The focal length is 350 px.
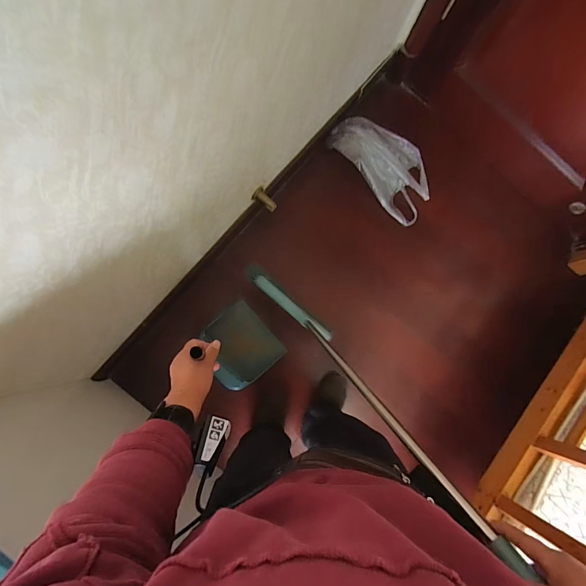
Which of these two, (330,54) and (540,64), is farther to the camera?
(540,64)

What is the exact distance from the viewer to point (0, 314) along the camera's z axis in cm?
48.3

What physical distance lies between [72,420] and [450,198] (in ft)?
5.01

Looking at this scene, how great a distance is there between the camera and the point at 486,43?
1095 mm

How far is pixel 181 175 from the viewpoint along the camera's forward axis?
639mm

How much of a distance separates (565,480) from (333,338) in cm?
72.8

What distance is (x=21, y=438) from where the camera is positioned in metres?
0.67

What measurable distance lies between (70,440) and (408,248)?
1.15 meters

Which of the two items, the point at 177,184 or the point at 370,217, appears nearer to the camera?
the point at 177,184

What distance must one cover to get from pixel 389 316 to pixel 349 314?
5.69 inches

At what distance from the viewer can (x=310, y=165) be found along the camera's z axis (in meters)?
1.21

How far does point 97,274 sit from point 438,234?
1.10 m

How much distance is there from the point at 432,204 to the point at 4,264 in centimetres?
126.3

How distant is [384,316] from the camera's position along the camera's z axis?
1258mm

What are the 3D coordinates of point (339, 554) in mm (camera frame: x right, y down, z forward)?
(26, 146, 193)

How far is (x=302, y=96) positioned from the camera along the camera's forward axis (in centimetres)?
89.2

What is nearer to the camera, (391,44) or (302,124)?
(302,124)

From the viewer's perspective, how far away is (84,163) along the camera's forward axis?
16.88 inches

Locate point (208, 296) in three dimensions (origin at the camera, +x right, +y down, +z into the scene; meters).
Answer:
(-0.283, 0.010, 1.167)

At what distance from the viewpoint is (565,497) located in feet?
2.83

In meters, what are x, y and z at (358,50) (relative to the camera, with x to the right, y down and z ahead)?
(0.190, -0.706, 1.007)

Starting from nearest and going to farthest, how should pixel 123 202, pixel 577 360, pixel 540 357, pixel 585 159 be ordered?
pixel 123 202
pixel 577 360
pixel 585 159
pixel 540 357

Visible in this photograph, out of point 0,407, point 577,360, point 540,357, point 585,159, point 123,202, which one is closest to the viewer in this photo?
point 123,202
